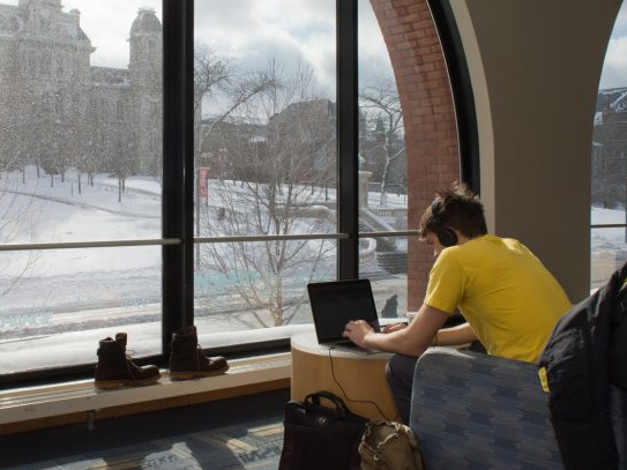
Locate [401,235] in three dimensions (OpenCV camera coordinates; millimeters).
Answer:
(555, -4, 5202)

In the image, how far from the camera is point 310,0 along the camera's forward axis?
186 inches

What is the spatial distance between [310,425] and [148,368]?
108 cm

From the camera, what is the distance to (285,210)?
465 cm

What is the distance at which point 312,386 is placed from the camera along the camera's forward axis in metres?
3.30

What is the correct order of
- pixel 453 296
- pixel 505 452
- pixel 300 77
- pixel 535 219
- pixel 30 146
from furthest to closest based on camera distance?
pixel 535 219
pixel 300 77
pixel 30 146
pixel 453 296
pixel 505 452

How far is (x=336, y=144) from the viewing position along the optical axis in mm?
4855

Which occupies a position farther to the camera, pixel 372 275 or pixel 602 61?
pixel 602 61

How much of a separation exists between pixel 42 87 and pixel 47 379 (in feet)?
4.66

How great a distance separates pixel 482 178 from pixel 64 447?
321 centimetres

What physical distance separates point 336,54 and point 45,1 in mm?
1831

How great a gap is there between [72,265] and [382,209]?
210cm

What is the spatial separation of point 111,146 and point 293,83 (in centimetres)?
123

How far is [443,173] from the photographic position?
5557 mm

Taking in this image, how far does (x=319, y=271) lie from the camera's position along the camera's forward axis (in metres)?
4.81

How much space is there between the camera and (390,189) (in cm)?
521

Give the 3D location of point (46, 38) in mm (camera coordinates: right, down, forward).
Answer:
(-1309, -964, 3754)

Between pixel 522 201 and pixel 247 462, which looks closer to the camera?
pixel 247 462

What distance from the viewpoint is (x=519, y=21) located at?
5.46 m

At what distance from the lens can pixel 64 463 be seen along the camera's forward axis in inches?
129

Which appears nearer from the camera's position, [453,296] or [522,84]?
[453,296]

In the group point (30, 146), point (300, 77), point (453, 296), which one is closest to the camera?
point (453, 296)

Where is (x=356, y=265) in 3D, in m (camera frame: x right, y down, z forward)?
(0.25, 0.18, 4.90)
